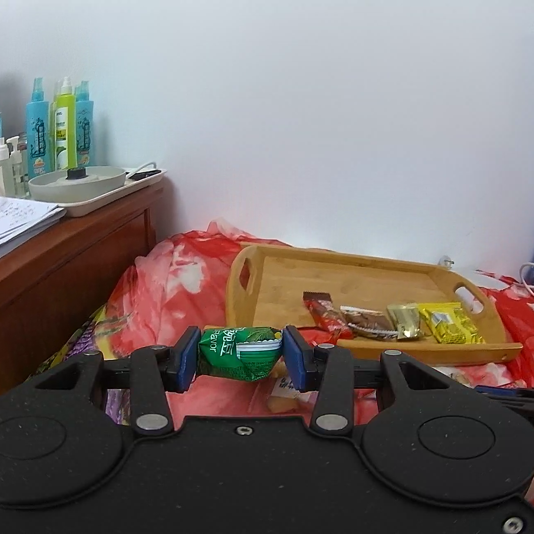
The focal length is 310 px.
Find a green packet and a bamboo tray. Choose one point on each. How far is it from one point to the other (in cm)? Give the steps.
Green packet: pixel (246, 355), depth: about 13.5 cm
Bamboo tray: pixel (269, 279), depth: about 43.4 cm
Difference across the image: about 3.8 cm
Depth difference = 43.4 - 13.5 = 29.9 cm
Total distance = sqrt(difference across the image^2 + depth difference^2) = sqrt(3.8^2 + 29.9^2) = 30.1 cm
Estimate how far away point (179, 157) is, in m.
0.617
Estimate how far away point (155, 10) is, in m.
0.486
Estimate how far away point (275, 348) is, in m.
0.136
